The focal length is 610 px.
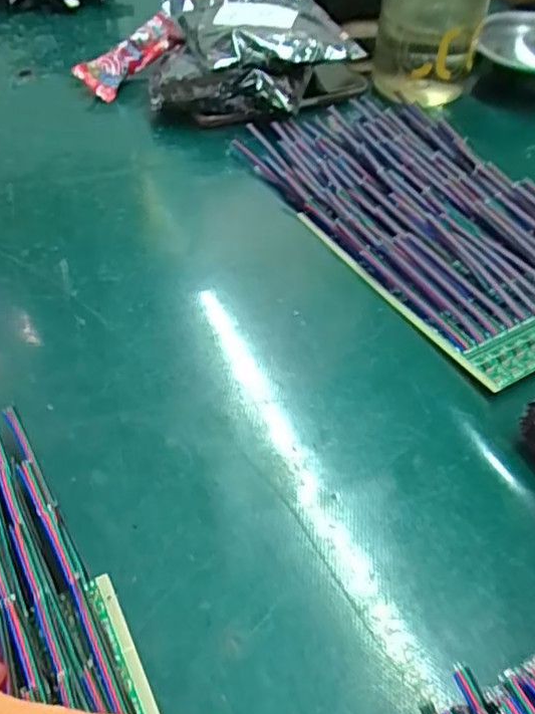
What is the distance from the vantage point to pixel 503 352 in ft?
1.143

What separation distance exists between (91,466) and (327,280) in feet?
0.629

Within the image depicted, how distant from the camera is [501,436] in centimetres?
31.8

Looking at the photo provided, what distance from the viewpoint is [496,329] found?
1.194 ft

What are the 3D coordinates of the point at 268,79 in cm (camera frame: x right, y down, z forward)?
(0.1, -22.1, 49.5)

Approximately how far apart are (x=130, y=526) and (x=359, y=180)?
30.4 centimetres

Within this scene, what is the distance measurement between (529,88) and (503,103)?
0.086 ft

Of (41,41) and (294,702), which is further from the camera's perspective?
(41,41)

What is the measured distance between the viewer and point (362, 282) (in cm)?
39.5

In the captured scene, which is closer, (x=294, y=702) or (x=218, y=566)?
(x=294, y=702)

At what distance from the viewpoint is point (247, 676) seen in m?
0.233

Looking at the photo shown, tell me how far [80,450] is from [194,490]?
6.1 centimetres

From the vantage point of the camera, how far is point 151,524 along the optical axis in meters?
0.273

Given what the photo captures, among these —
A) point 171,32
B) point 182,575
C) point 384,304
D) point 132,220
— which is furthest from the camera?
point 171,32

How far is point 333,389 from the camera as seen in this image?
0.332 m

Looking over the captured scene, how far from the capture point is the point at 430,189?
45.2 centimetres

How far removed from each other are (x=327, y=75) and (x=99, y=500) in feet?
1.584

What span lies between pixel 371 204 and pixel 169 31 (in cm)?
30.2

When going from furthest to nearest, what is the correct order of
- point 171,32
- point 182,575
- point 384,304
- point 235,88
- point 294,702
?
point 171,32
point 235,88
point 384,304
point 182,575
point 294,702

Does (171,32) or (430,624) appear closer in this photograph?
(430,624)

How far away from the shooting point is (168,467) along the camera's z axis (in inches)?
11.56

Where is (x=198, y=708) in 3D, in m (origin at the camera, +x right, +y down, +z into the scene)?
(-0.026, 0.131, 0.223)

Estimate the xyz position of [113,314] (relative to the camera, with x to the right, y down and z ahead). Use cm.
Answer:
(-9.1, -2.4, 36.2)
